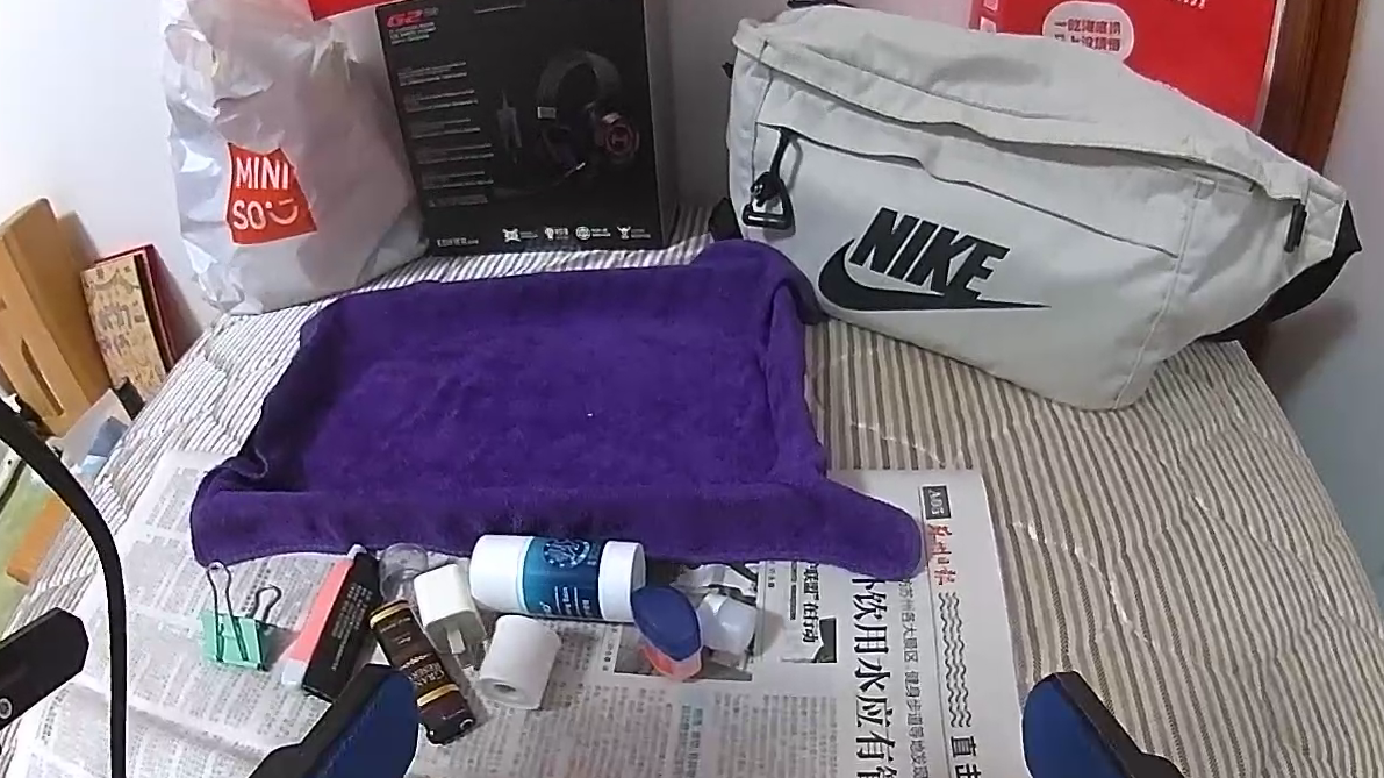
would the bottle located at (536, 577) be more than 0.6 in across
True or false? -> true
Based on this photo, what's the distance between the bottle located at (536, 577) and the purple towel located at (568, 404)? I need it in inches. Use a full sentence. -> The distance separating the bottle located at (536, 577) and the purple towel located at (568, 404) is roughly 6 in.
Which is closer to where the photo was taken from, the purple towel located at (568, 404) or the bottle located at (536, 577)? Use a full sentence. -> Of the purple towel located at (568, 404) and the bottle located at (536, 577), nearest the camera position is the bottle.
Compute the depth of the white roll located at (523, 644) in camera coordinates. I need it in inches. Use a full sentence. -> The depth of the white roll located at (523, 644) is 11 in.
